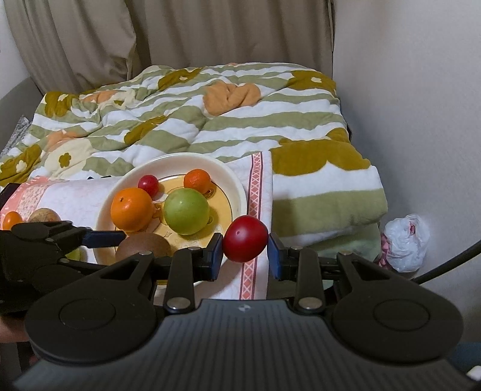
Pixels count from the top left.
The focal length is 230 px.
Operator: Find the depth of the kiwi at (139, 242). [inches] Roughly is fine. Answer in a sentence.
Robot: In camera coordinates, the kiwi at (139, 242) has a depth of 8 in.
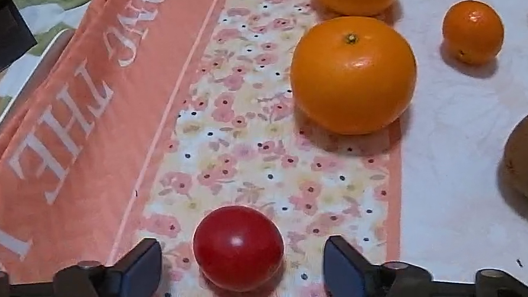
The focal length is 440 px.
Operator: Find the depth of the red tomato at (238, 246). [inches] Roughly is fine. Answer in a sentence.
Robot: In camera coordinates, the red tomato at (238, 246) has a depth of 6 in.
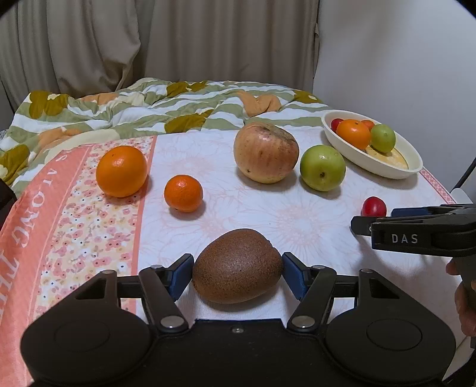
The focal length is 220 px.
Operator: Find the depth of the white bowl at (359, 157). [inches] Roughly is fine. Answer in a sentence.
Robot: In camera coordinates, the white bowl at (359, 157) has a depth of 11 in.
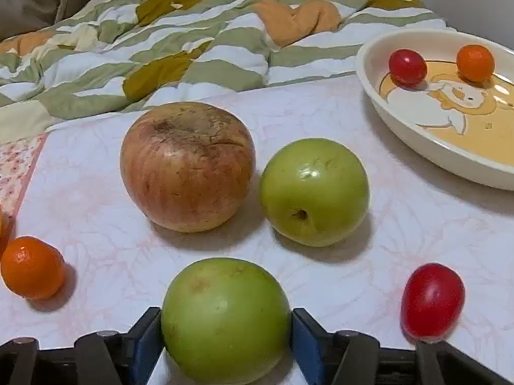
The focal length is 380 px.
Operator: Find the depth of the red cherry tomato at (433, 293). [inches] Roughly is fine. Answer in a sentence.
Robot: In camera coordinates, the red cherry tomato at (433, 293) has a depth of 6 in.
